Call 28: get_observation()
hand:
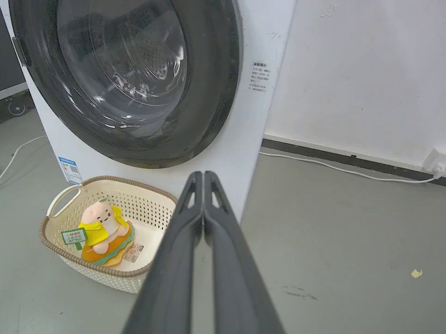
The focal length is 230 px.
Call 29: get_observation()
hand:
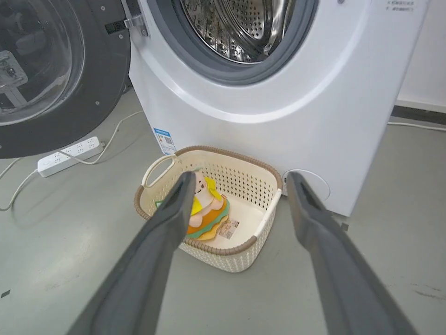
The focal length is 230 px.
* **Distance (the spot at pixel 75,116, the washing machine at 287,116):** 18.1 in
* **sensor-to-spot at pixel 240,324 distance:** 17.4 in
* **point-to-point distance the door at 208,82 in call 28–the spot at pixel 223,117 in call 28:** 2.4 in
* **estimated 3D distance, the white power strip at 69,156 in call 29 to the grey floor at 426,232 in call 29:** 46.3 in
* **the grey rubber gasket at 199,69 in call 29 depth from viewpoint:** 20.0 in
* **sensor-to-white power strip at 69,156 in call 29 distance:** 36.1 in
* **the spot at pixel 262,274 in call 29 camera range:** 19.7 in
